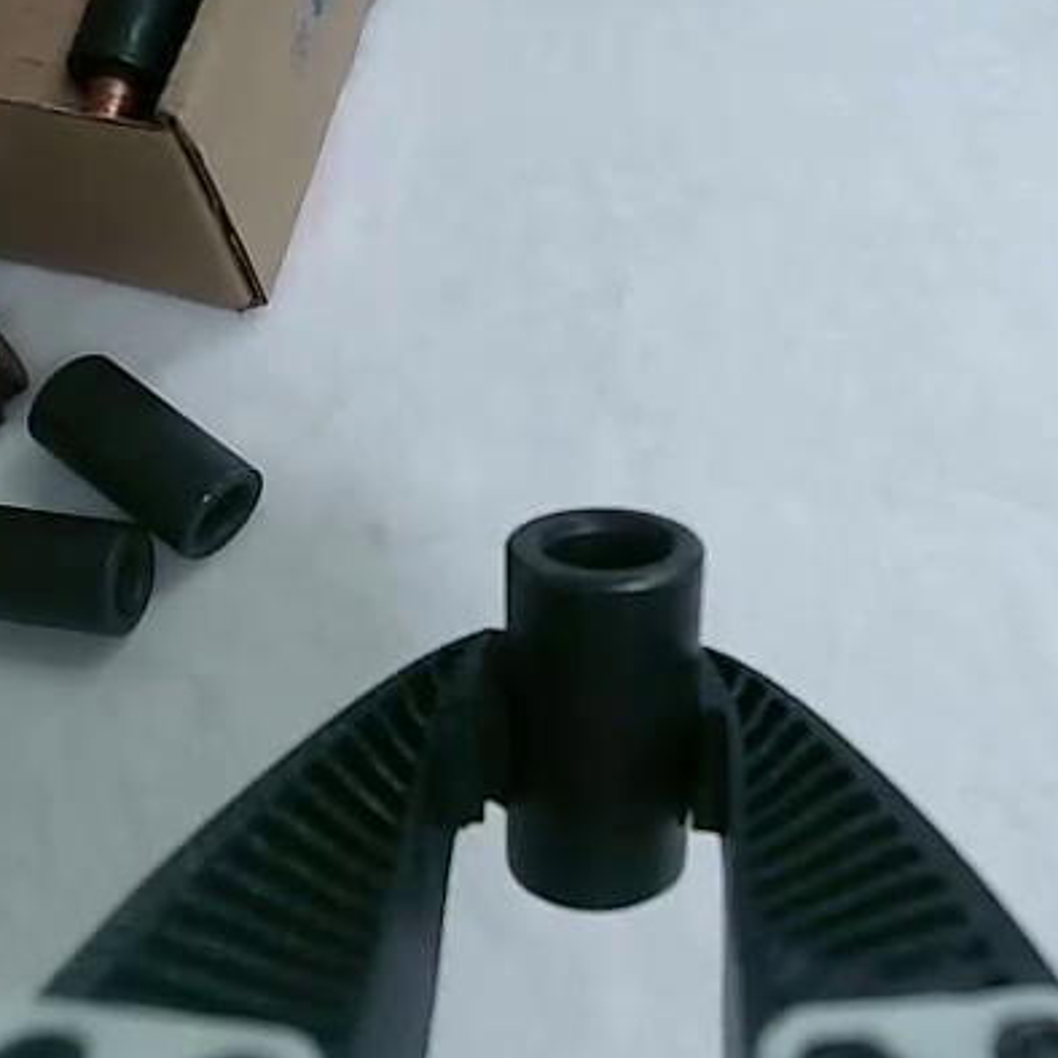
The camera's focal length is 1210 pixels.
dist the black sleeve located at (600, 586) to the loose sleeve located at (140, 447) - 10.7 centimetres.
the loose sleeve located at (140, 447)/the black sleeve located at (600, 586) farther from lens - The loose sleeve.
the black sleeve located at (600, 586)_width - 2.0 centimetres.
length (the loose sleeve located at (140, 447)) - 3.8 centimetres.
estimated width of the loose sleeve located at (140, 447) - 1.7 centimetres.
